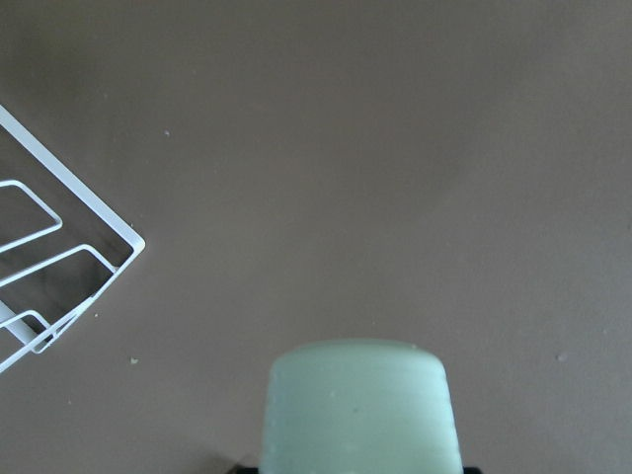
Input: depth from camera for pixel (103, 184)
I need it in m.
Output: 0.317 metres.
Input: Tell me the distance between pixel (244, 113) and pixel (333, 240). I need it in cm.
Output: 10.1 centimetres.
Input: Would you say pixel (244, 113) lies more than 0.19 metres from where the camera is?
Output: Yes.
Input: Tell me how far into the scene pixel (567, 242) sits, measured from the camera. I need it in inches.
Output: 11.5 inches.
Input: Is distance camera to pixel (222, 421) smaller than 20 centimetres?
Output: No.
